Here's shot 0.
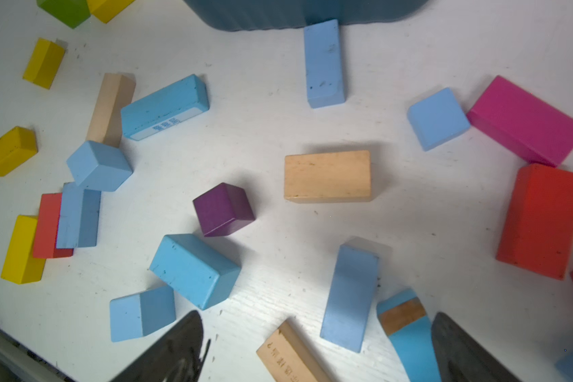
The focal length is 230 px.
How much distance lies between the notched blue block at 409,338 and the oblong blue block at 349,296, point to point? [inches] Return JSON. {"value_in": 1.7}
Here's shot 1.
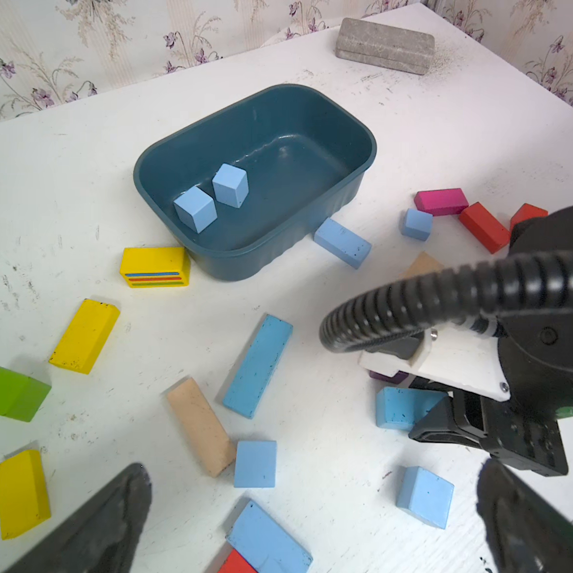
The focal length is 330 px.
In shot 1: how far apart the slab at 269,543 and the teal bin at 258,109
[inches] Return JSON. {"value_in": 16.3}
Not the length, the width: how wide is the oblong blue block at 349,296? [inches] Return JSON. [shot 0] {"value_in": 1.2}
